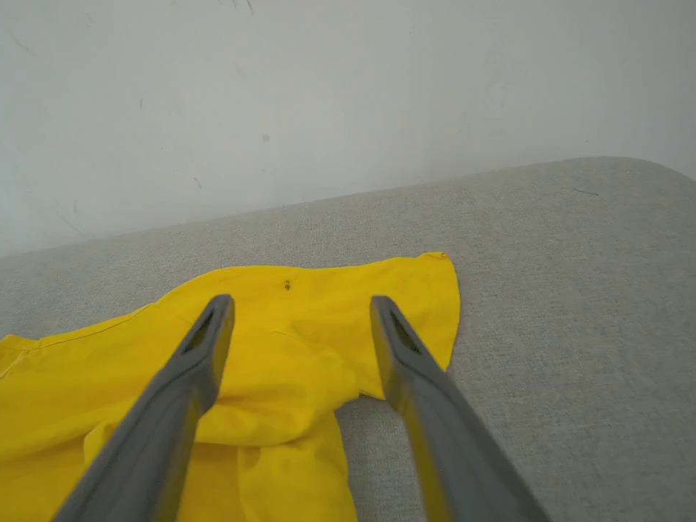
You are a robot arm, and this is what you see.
Depth estimate for pixel (x=658, y=423), please.

186 mm.

Need depth of the shirt at (x=59, y=392) from the camera.

The camera is 220 mm from the shirt at (x=59, y=392).

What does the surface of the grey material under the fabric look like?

Finely speckled, like woven fabric

distance camera pixel (x=301, y=470)

160 mm, roughly.

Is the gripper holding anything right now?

No, its jaws are open and nothing is gripped between them.

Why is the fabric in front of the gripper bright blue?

It isn't blue; it's yellow.

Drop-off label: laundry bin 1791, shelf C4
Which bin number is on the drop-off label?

Bin 1791

For this image, determine the depth of pixel (x=110, y=410).

208 mm.

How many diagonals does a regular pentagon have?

A regular pentagon has five diagonals.

